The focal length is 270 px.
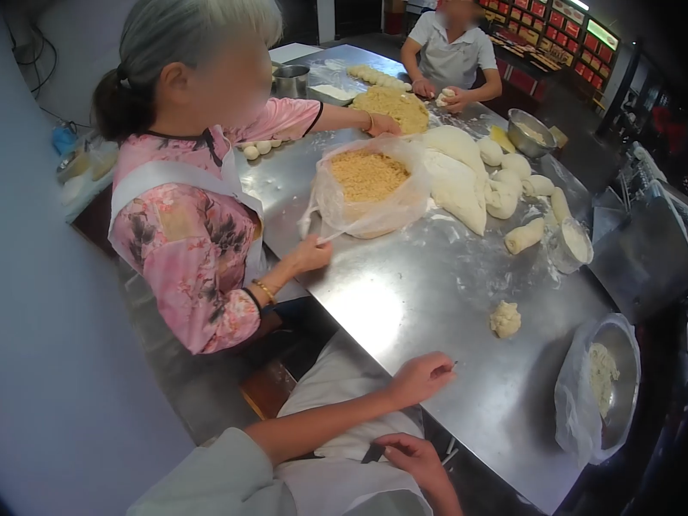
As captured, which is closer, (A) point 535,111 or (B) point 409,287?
(B) point 409,287

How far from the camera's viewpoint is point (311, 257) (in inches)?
19.00

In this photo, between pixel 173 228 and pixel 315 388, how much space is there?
0.452 metres

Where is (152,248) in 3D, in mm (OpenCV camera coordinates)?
(-231, -10, 261)

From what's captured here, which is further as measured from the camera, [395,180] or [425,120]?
[425,120]

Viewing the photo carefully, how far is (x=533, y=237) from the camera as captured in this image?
24.23 inches

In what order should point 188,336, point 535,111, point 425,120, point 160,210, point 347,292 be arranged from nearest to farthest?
point 160,210 < point 188,336 < point 347,292 < point 425,120 < point 535,111

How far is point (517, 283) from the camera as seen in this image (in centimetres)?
59.0

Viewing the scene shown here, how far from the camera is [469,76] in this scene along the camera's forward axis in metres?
1.142

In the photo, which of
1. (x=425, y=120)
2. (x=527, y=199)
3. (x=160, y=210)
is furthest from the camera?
(x=425, y=120)

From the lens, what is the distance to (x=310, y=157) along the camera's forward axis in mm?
739

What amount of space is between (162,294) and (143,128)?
0.761 feet

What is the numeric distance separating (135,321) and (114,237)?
4.797 feet

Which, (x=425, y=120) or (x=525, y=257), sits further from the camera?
(x=425, y=120)

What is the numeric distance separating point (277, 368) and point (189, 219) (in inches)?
19.53

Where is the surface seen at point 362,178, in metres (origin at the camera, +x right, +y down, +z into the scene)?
(0.050, -0.204, 0.664)

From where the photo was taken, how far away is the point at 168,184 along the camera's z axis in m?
0.264

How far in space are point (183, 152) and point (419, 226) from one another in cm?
54.5

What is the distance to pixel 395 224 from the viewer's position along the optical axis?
59.9cm

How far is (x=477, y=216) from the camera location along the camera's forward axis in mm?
633

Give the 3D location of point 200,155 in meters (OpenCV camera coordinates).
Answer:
(-0.210, -0.152, 0.330)

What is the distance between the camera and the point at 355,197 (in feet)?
2.061

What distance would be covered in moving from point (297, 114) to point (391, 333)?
52.0 cm
